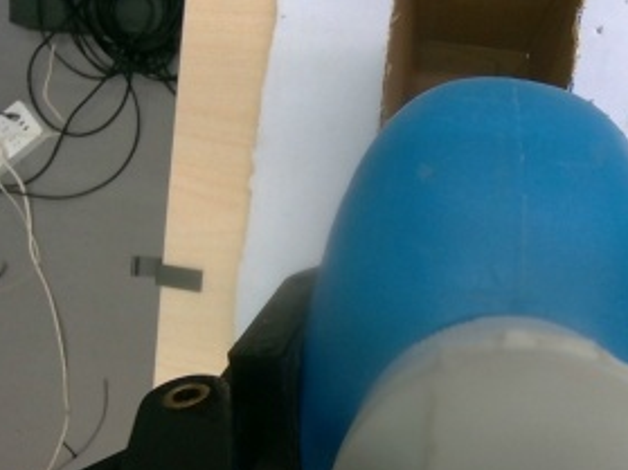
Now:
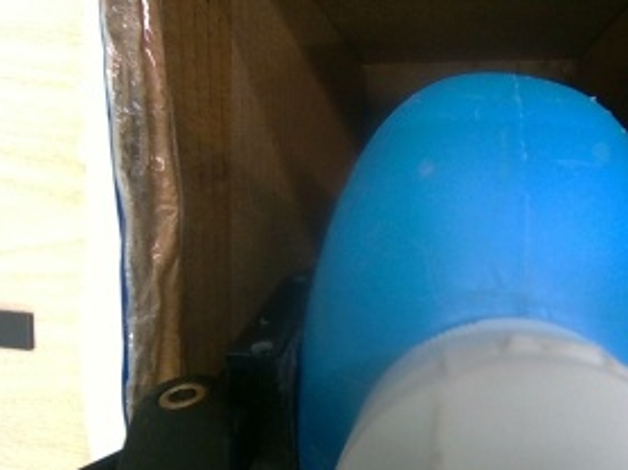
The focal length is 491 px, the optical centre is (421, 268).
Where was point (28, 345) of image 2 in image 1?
[198, 289]
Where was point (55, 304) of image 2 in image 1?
[217, 266]
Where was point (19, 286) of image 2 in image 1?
[197, 254]
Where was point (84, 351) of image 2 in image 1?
[232, 294]
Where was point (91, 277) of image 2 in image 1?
[243, 251]
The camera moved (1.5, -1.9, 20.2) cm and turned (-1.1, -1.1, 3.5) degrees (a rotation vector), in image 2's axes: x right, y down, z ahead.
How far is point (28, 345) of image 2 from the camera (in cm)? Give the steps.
Same point in image 1: (198, 289)
Lens distortion: small
With the camera's turn undone = (198, 289) rotated by (1.1, 1.1, -3.5) degrees = (211, 293)
Disparity in x = 211 - 28 = 183 px
Pixels from centre = 211 - 421 = -210 px
Depth = (focal length × move right - pixels from centre × move ahead) / disparity = (491 × 1.5 - (-210) × 20.2) / 183 = (736.5 - (-4242)) / 183 = 4978.5 / 183 = 27.2 cm
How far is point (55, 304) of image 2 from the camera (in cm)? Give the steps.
Same point in image 1: (217, 266)
Lens distortion: small
With the camera's turn undone = (217, 266) rotated by (1.1, 1.1, -3.5) degrees = (228, 269)
Disparity in x = 228 - 55 = 173 px
Pixels from centre = 228 - 421 = -193 px
Depth = (focal length × move right - pixels from centre × move ahead) / disparity = (491 × 1.5 - (-193) × 20.2) / 173 = (736.5 - (-3898.6)) / 173 = 4635.1 / 173 = 26.8 cm
